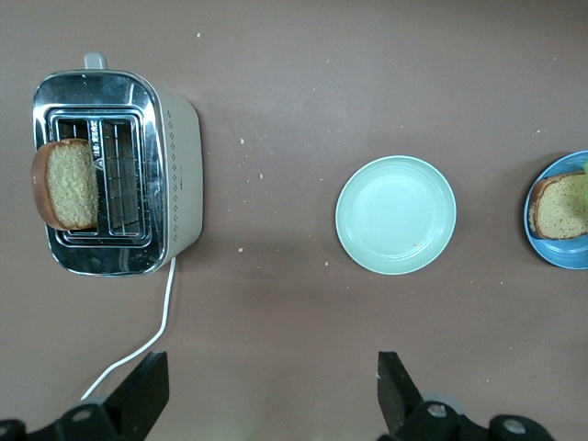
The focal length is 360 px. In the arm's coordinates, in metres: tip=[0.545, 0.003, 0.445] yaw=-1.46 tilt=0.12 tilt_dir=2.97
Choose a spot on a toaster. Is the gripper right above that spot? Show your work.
Toaster: pixel (141, 130)
Going straight down, the gripper lands at: (299, 208)
Offset right in the picture ~ -0.177 m
Offset up in the picture ~ 0.121 m
Picture right, in the arm's axes = (cos(yaw), sin(yaw)) = (cos(-1.46), sin(-1.46)) = (0.111, -0.994)
Picture up, in the arm's axes = (-sin(yaw), cos(yaw)) = (0.994, 0.111)
Move = offset right * picture right + offset up * picture up = -0.177 * (0.111, -0.994) + 0.121 * (0.994, 0.111) = (0.101, 0.189) m
New position = tip + move = (0.545, 0.003) + (0.101, 0.189) = (0.646, 0.192) m
Length of the move = sqrt(0.101**2 + 0.189**2) = 0.214 m
Lined up (within 0.02 m)? 0.214 >= 0.02, so no
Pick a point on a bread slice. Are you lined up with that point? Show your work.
Bread slice: pixel (64, 172)
Going straight down, the gripper lands at: (299, 208)
Offset right in the picture ~ -0.257 m
Offset up in the picture ~ 0.077 m
Picture right, in the arm's axes = (cos(yaw), sin(yaw)) = (cos(-1.46), sin(-1.46)) = (0.111, -0.994)
Picture up, in the arm's axes = (-sin(yaw), cos(yaw)) = (0.994, 0.111)
Move = offset right * picture right + offset up * picture up = -0.257 * (0.111, -0.994) + 0.077 * (0.994, 0.111) = (0.048, 0.264) m
New position = tip + move = (0.545, 0.003) + (0.048, 0.264) = (0.593, 0.267) m
Length of the move = sqrt(0.048**2 + 0.264**2) = 0.268 m
Lined up (within 0.02 m)? 0.268 >= 0.02, so no
